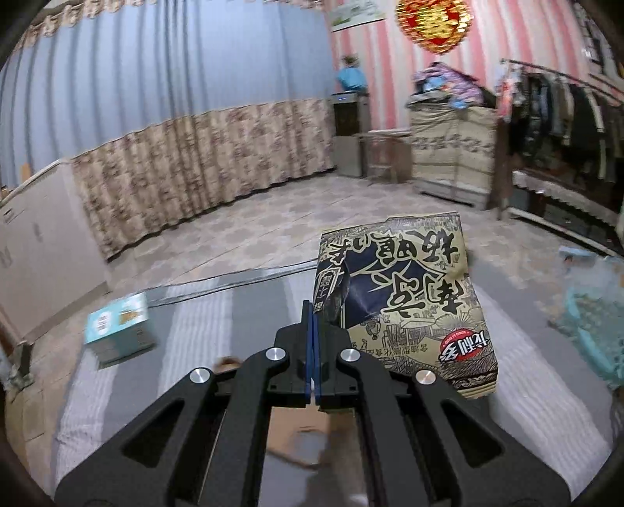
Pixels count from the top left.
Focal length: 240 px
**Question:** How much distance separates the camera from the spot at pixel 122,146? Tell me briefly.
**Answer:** 1.38 meters.

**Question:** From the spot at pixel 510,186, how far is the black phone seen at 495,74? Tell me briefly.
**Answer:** I don't see the black phone anywhere in the frame.

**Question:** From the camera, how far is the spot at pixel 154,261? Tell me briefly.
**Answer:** Depth: 1.48 meters.

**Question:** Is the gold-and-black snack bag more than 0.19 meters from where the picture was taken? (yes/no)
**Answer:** no

